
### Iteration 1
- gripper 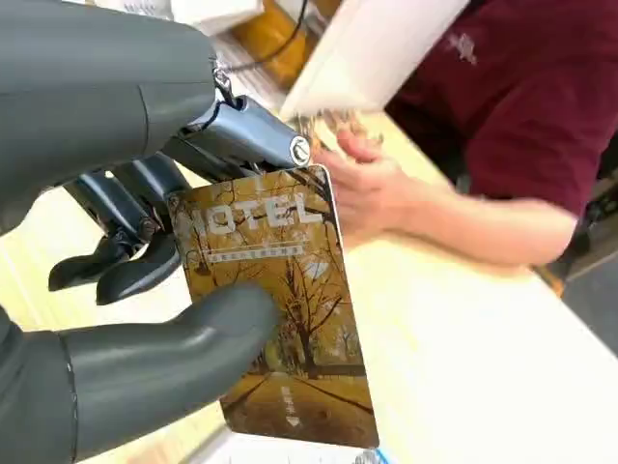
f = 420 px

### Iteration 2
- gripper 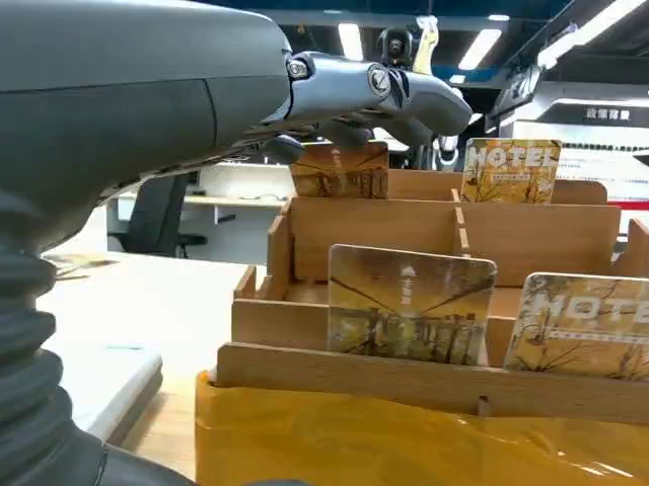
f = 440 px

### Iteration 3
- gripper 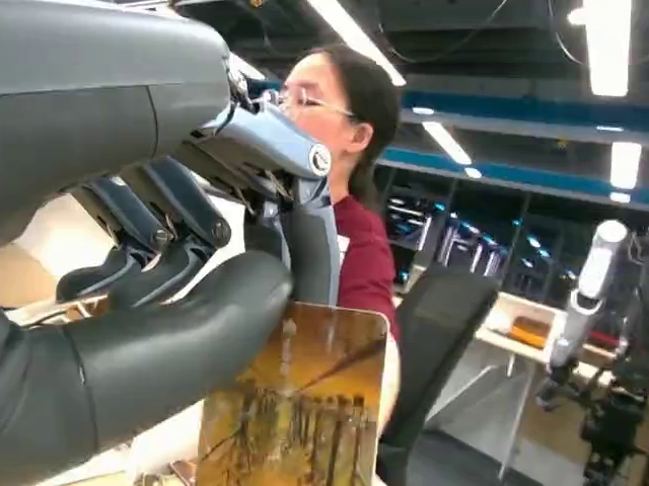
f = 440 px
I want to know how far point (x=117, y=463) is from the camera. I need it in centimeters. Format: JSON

{"answer_cm": 36.5}

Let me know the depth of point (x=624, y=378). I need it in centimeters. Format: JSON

{"answer_cm": 166.0}

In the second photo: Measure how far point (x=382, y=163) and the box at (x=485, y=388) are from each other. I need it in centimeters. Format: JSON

{"answer_cm": 12.4}

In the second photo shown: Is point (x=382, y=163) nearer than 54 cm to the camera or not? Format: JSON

{"answer": true}

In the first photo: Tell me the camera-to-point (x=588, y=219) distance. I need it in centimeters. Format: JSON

{"answer_cm": 203.4}

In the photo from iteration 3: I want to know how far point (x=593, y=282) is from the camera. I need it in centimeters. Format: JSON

{"answer_cm": 173.5}

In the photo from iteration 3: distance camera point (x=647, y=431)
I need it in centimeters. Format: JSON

{"answer_cm": 163.5}

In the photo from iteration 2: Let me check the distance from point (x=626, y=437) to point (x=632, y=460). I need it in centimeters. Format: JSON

{"answer_cm": 0.7}

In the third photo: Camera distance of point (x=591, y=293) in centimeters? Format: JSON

{"answer_cm": 173.3}

